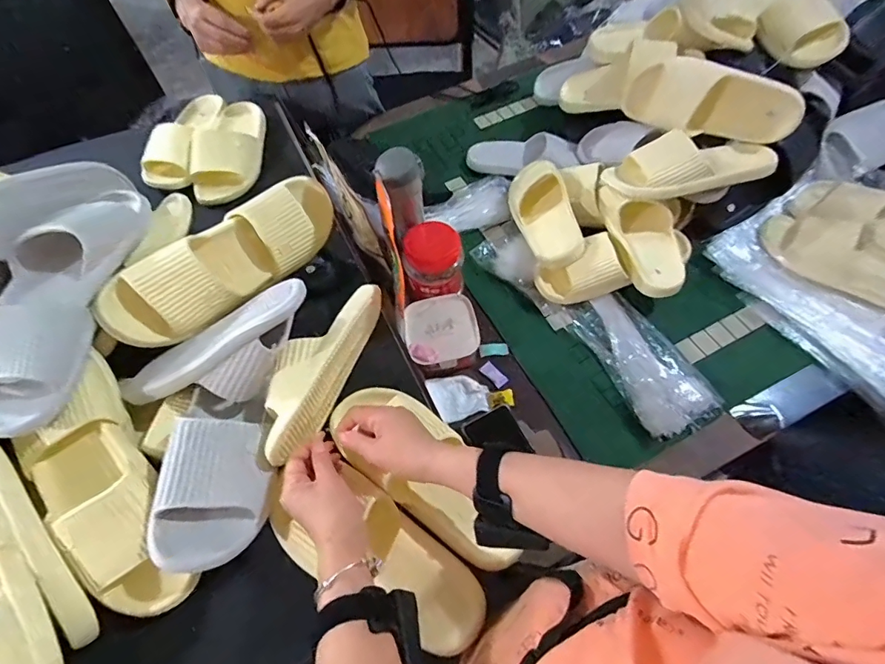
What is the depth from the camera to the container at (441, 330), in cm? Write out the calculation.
Edges: (433, 297), (450, 372)
Real size parallel to the image plane ≈ 12.2 cm
Apparent size = √((450 - 433)² + (372 - 297)²) = 77 px
Focal length ≈ 450 px
Distance from the camera = focal length × real size / apparent size = 450 × 12.2 / 77 = 71.3 cm
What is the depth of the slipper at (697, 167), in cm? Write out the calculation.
Edges: (601, 182), (765, 146)
Real size parallel to the image plane ≈ 27.1 cm
Apparent size = √((765 - 601)² + (182 - 146)²) = 168 px
Distance from the camera = focal length × real size / apparent size = 450 × 27.1 / 168 = 72.6 cm
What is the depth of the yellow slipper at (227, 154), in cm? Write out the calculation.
Edges: (228, 104), (227, 203)
Real size parallel to the image plane ≈ 17.9 cm
Apparent size = √((228 - 227)² + (203 - 104)²) = 99 px
Distance from the camera = focal length × real size / apparent size = 450 × 17.9 / 99 = 81.4 cm
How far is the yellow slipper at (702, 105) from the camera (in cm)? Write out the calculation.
Edges: (629, 87), (805, 111)
Real size parallel to the image plane ≈ 30.1 cm
Apparent size = √((805 - 629)² + (111 - 87)²) = 178 px
Distance from the camera = focal length × real size / apparent size = 450 × 30.1 / 178 = 76.1 cm
